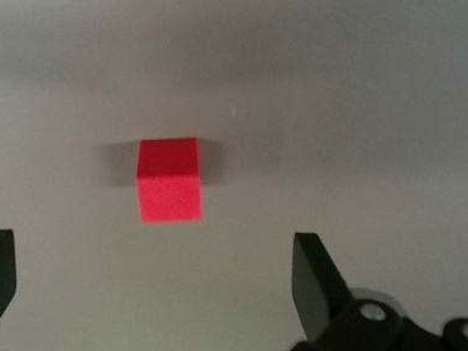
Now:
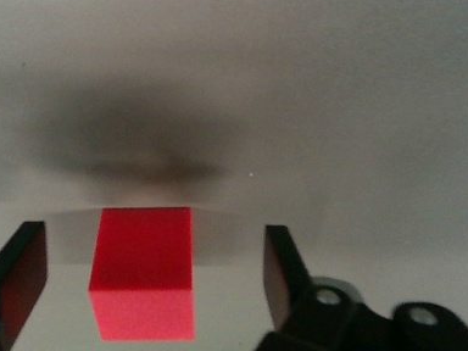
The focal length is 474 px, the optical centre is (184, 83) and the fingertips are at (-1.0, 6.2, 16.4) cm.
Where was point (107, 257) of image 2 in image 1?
[146, 160]
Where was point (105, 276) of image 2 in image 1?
[146, 168]
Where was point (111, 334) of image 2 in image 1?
[149, 213]
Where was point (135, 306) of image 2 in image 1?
[164, 189]
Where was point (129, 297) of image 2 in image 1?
[162, 183]
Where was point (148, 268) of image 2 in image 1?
[173, 165]
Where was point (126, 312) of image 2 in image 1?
[158, 194]
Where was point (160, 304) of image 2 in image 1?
[181, 188]
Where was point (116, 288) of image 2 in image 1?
[153, 175]
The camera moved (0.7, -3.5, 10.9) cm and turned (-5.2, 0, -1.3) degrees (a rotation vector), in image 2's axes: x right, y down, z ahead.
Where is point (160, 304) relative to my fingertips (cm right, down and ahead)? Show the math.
In image 1: (181, 188)
Lens distortion: small
Without the rotation = (181, 188) rotated by (5.2, 0, 1.3) degrees = (179, 144)
Disparity in y = 144 - 304 = -160 px
Pixels from centre = 144 - 83 = 61 px
Depth = (focal length · move down - pixels from centre · move ahead) / disparity = (474 · (-3.5) - 61 · 10.9) / (-160) = (-1659 - 664.9) / (-160) = -2323.9 / (-160) = 14.5 cm
Right of the camera = (x - centre x) · depth / focal length = (160 - 184) · 14.5 / 474 = -0.7 cm
Down from the camera = (y - centre y) · depth / focal length = (304 - 83) · 14.5 / 474 = 6.8 cm
Offset = (right, down, depth) - fingertips = (-0.7, 6.8, 14.5) - (-1.0, 6.2, 16.4) = (0.3, 0.6, -1.9) cm
Between the fingers? yes
